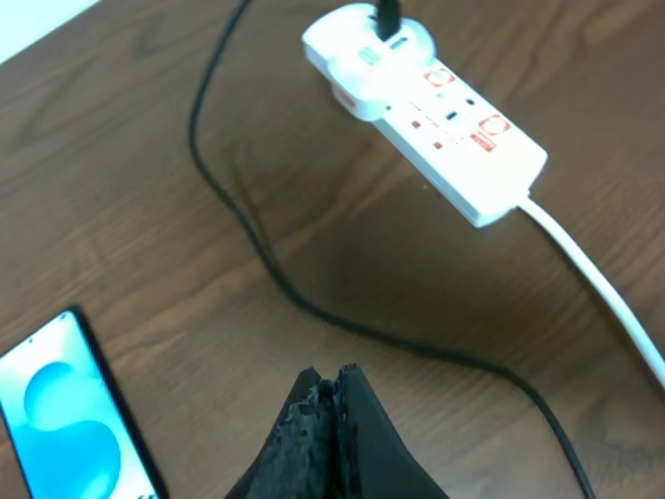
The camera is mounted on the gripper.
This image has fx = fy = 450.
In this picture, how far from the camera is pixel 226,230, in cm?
32.8
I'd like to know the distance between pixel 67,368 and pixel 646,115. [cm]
43.5
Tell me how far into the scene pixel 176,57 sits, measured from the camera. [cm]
39.7
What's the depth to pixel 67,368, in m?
0.300
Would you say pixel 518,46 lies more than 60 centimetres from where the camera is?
no
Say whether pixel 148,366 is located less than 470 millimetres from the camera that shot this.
yes
